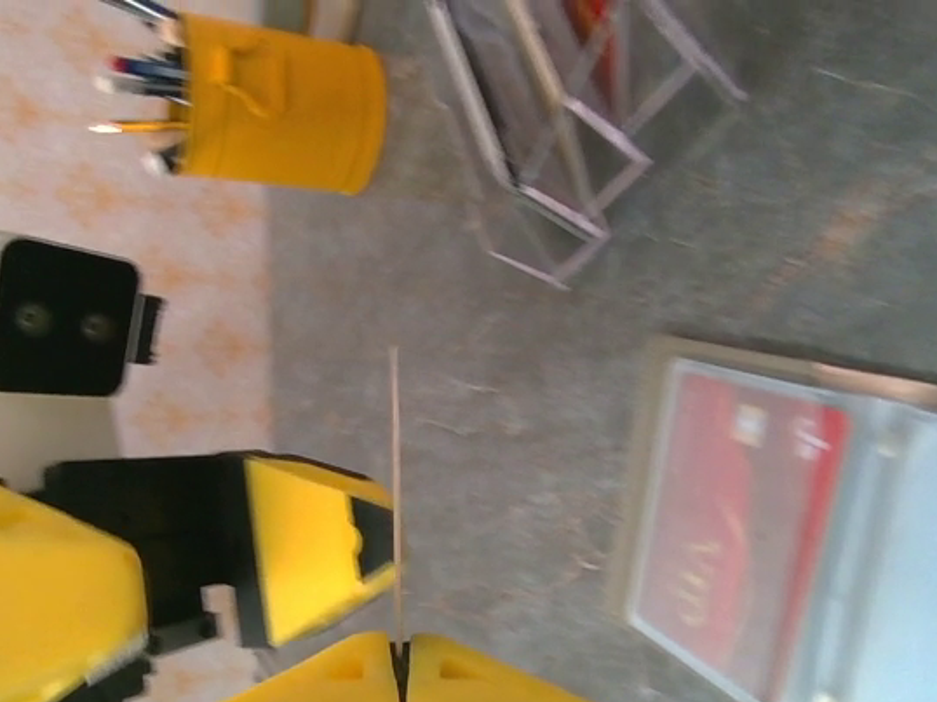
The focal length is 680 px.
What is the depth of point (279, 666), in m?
0.657
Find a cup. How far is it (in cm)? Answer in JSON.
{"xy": [270, 105], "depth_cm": 37.9}
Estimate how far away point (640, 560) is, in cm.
23.4
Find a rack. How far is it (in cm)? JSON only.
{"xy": [575, 122], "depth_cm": 19.4}
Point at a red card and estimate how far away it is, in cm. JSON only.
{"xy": [732, 506], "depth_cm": 19.8}
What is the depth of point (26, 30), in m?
0.604
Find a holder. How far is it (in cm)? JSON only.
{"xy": [889, 662], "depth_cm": 16.1}
